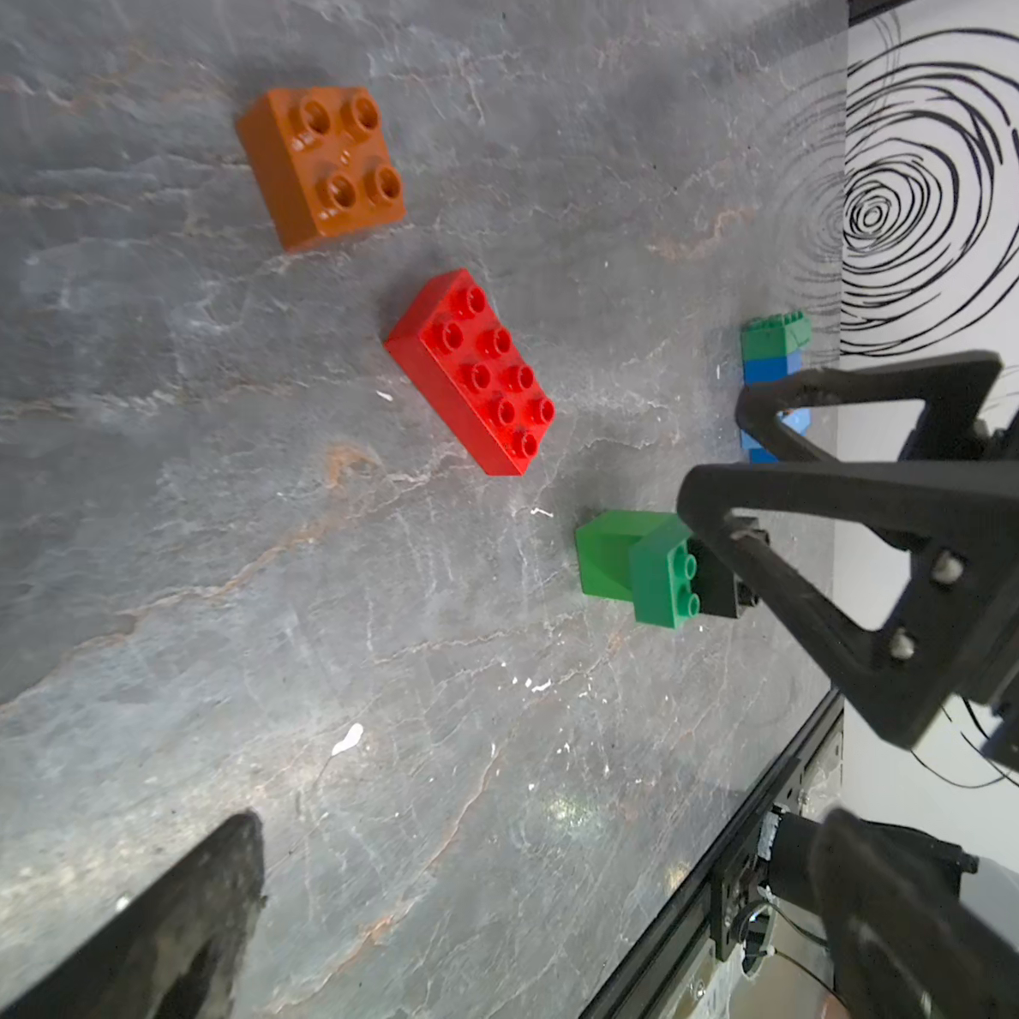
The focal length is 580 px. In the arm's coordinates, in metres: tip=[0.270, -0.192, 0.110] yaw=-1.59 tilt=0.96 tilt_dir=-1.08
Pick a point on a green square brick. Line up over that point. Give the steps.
Green square brick: pixel (662, 563)
Where the gripper would land: (247, 691)
Offset right in the image ~ 0.140 m
Offset up in the image ~ 0.022 m
Image right, in the arm's axes = (cos(yaw), sin(yaw)) = (cos(-1.59), sin(-1.59)) = (-0.019, -1.000)
Image up, in the arm's axes = (-sin(yaw), cos(yaw)) = (1.000, -0.019)
Move = offset right * image right + offset up * image up = 0.140 * (-0.019, -1.000) + 0.022 * (1.000, -0.019) = (0.019, -0.140) m
New position = tip + move = (0.270, -0.192) + (0.019, -0.140) = (0.289, -0.332) m
Distance to move = sqrt(0.019**2 + (-0.140)**2) = 0.141 m
Lined up already (within 0.02 m)? 0.141 >= 0.02, so no
